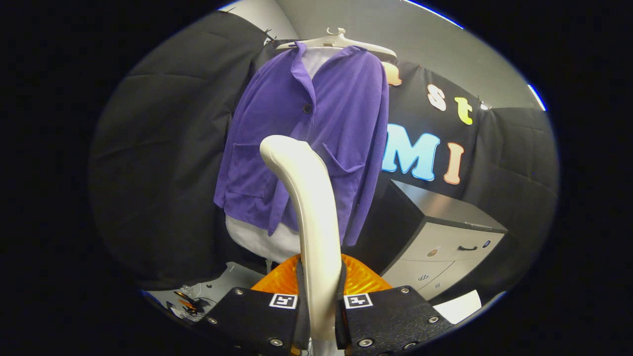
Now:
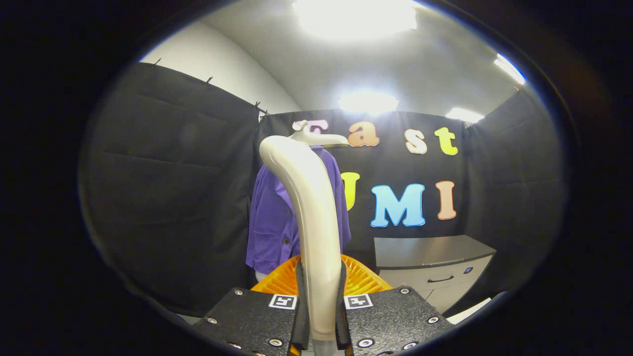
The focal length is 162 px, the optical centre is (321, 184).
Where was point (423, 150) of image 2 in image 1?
[442, 108]
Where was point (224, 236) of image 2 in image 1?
[192, 166]
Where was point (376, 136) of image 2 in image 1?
[399, 78]
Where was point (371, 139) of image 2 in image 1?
[393, 78]
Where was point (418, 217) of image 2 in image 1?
[428, 171]
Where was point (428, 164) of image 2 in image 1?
[444, 122]
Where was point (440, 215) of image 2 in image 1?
[446, 177]
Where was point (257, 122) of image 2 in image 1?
[262, 44]
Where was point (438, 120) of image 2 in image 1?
[459, 90]
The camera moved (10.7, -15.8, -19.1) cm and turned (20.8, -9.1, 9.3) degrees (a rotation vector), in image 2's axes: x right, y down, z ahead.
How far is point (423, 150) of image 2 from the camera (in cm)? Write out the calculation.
Same point in image 1: (442, 108)
Lens distortion: too large to triangulate
Depth ≈ 95.6 cm
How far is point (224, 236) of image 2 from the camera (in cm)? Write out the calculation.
Same point in image 1: (192, 166)
Lens distortion: too large to triangulate
Depth ≈ 84.8 cm
